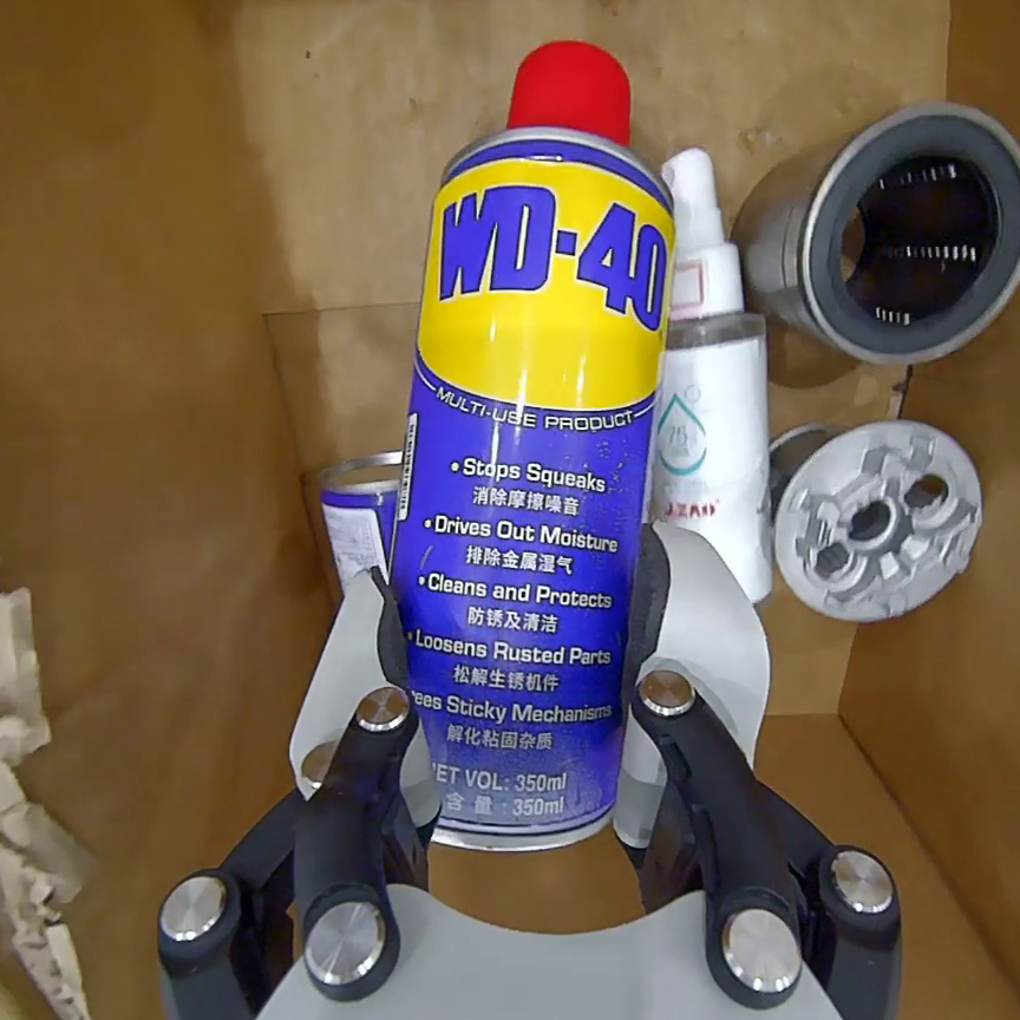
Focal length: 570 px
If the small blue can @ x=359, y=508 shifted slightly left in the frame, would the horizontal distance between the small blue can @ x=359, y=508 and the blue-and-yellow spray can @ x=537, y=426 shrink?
No
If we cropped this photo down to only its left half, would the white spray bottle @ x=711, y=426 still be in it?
No
